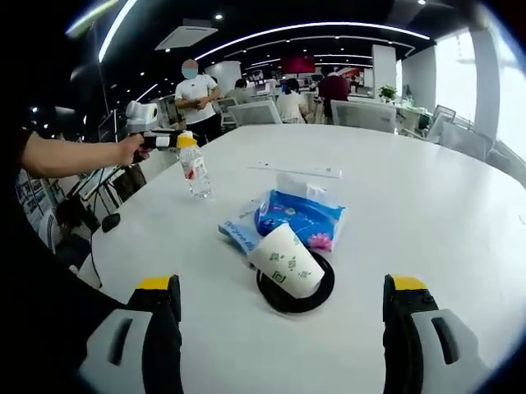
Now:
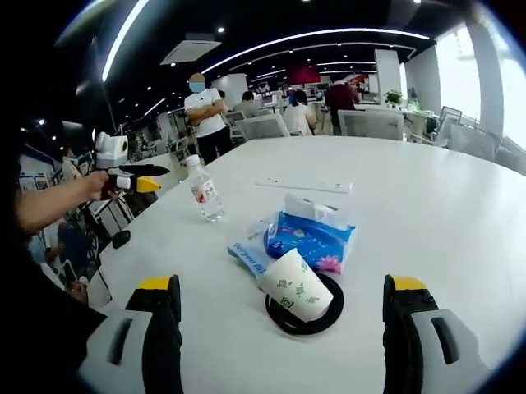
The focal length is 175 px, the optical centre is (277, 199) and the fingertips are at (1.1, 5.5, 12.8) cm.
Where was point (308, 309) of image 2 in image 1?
[300, 284]
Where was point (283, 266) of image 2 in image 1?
[275, 239]
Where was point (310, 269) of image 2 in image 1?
[301, 244]
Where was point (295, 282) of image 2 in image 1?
[287, 256]
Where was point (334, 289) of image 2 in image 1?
[324, 266]
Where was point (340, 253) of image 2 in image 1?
[331, 231]
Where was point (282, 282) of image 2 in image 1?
[274, 255]
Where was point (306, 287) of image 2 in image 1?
[298, 261]
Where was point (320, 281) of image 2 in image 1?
[311, 257]
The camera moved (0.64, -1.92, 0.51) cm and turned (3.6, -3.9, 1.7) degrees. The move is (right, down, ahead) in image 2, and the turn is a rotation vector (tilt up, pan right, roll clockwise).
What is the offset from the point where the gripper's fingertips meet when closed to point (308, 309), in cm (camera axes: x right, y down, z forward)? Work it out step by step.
Match in image 1: (300, 284)
Lens distortion: too large to triangulate
Depth ≈ 17.5 cm
Right of the camera ≈ 3.7 cm
Down from the camera ≈ 13.0 cm
Offset = (right, down, depth) - fingertips = (3.7, 13.0, 17.5) - (1.1, 5.5, 12.8) = (2.6, 7.5, 4.7) cm
Is that point where the fingertips would close? no
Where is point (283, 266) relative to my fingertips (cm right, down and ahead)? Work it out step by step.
Match in image 1: (275, 239)
Lens distortion: too large to triangulate
Depth ≈ 19.6 cm
Right of the camera ≈ 0.7 cm
Down from the camera ≈ 7.9 cm
Offset = (right, down, depth) - fingertips = (0.7, 7.9, 19.6) - (1.1, 5.5, 12.8) = (-0.4, 2.4, 6.8) cm
Is that point where the fingertips would close? no
